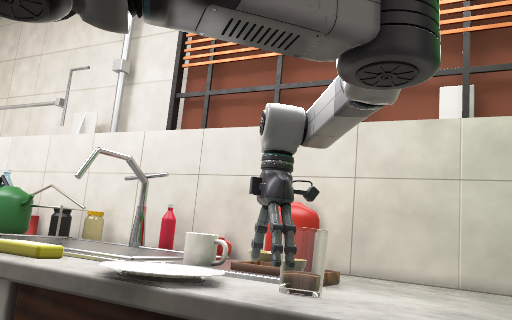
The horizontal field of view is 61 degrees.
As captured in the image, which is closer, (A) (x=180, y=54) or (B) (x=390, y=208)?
(B) (x=390, y=208)

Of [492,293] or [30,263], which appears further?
[492,293]

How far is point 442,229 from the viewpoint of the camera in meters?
1.225

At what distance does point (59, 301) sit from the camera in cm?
89.3

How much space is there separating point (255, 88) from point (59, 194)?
102.9 centimetres

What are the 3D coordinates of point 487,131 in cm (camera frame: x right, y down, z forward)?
(64.6, -8.0, 121.9)

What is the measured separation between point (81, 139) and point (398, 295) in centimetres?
160.3

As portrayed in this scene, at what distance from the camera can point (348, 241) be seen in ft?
4.401

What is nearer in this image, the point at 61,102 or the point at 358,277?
the point at 358,277

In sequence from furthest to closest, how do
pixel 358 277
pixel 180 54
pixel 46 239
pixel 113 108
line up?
pixel 113 108, pixel 180 54, pixel 46 239, pixel 358 277

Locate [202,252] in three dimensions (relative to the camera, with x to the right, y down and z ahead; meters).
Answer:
(-0.124, 0.215, 1.015)

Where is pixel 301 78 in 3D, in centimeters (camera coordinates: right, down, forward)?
(21.1, -37.8, 202.6)

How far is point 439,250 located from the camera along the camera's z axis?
1.218 m

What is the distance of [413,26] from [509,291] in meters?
0.997

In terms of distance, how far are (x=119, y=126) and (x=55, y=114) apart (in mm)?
604

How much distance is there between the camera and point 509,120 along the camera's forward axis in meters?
1.199

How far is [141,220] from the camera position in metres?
1.574

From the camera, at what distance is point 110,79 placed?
105.42 inches

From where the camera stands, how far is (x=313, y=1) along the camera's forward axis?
0.378 meters

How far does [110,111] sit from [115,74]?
235 mm

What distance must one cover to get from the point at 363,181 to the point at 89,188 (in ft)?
3.959

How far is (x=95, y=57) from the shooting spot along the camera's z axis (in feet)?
9.135

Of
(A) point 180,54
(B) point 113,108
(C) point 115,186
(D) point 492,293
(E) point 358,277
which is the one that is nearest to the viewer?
(D) point 492,293
